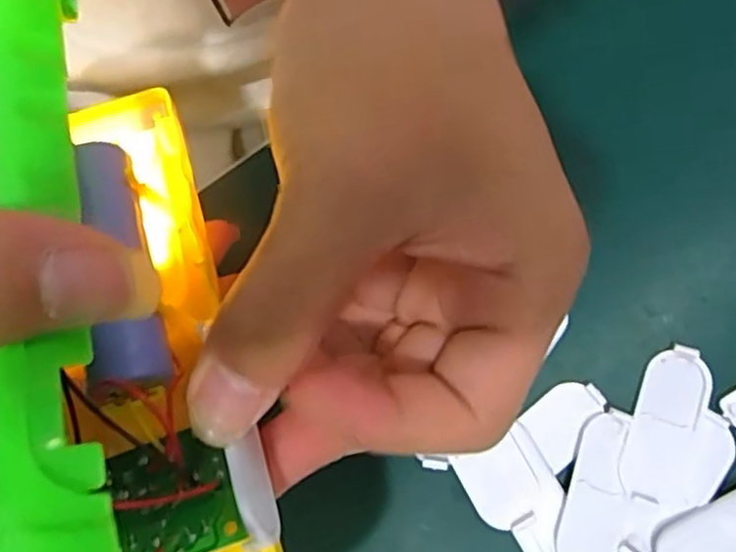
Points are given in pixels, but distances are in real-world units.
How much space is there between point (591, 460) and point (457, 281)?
92 millimetres

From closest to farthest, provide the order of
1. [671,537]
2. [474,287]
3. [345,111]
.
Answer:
[345,111]
[474,287]
[671,537]

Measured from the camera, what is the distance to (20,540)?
10.0cm

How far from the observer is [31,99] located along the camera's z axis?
14.4 cm

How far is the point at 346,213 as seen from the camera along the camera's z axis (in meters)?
0.129

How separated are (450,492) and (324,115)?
13.1 cm

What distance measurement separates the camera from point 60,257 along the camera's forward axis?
0.109 metres

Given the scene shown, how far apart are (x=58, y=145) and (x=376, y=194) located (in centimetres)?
6.3

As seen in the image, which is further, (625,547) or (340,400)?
(625,547)

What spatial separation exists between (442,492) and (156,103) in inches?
5.51

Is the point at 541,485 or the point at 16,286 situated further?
the point at 541,485

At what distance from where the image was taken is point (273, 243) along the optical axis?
133mm

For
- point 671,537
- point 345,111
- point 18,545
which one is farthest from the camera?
point 671,537

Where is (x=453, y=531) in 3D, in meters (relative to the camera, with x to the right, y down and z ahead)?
(0.027, 0.077, 0.212)

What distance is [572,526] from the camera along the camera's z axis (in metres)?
0.206

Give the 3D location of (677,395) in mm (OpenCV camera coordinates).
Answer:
(97, 37, 213)

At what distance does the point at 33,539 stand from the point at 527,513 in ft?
0.474

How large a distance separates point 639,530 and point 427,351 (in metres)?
0.096

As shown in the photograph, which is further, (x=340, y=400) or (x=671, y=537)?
(x=671, y=537)

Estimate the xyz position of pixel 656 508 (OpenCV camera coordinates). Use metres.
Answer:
(0.086, 0.069, 0.203)

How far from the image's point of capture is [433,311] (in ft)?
0.547

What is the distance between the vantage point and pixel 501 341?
0.145 metres

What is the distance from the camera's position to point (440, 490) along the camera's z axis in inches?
8.42
